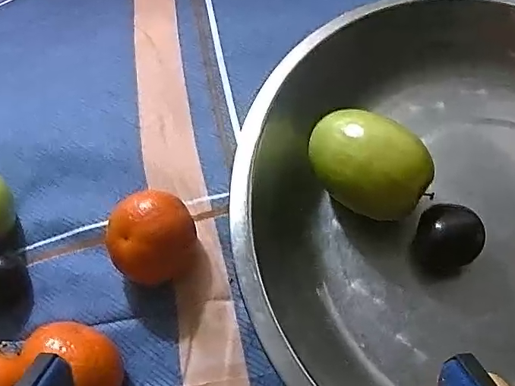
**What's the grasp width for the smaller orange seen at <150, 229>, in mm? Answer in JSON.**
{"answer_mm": 36}

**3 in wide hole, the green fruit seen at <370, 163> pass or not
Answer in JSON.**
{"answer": true}

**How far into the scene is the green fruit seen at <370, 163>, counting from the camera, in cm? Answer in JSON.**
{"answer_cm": 16.2}

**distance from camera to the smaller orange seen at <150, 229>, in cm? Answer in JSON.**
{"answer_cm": 16.9}

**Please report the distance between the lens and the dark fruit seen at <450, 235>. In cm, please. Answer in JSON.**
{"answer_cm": 16.2}

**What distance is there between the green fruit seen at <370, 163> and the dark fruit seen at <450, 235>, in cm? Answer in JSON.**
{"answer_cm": 4.1}

